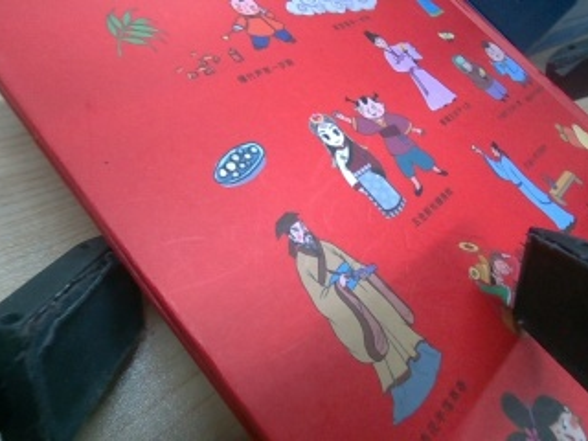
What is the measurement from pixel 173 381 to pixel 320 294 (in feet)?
0.155

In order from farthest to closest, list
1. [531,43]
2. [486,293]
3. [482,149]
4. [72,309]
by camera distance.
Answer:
1. [531,43]
2. [482,149]
3. [486,293]
4. [72,309]

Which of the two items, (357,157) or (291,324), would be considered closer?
(291,324)

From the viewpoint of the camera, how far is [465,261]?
0.092 metres

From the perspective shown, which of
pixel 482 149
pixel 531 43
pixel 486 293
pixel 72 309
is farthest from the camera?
pixel 531 43

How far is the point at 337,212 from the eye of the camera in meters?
0.085

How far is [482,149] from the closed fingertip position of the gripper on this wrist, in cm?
5.5

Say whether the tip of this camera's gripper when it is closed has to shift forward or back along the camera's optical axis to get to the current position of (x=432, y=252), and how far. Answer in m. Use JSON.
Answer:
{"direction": "back", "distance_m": 0.024}

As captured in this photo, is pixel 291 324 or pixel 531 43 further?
pixel 531 43

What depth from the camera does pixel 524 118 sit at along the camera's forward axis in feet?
0.452

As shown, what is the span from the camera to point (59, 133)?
0.071m

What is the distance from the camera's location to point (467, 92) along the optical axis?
132mm

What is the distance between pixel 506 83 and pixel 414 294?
0.107m

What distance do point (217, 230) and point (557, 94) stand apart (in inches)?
6.24

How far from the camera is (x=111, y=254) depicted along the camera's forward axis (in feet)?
0.245

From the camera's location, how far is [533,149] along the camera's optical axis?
129mm

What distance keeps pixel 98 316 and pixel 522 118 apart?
141 mm

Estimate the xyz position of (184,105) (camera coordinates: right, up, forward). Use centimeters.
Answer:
(-2.3, 2.4, 8.4)

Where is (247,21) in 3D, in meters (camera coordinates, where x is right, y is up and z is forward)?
(-0.012, 0.052, 0.104)

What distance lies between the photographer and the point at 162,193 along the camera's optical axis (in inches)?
2.87

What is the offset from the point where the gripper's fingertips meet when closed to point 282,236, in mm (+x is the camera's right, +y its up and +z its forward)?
(-9, 5, -36)

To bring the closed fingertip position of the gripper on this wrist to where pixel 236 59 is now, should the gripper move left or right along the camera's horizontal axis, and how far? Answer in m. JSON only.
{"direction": "left", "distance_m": 0.021}

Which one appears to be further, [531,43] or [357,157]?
[531,43]

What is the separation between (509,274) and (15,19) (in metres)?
0.121

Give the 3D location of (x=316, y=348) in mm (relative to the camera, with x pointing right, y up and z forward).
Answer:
(4, -22, 70)

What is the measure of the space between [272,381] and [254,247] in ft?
0.078

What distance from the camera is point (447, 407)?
0.242ft
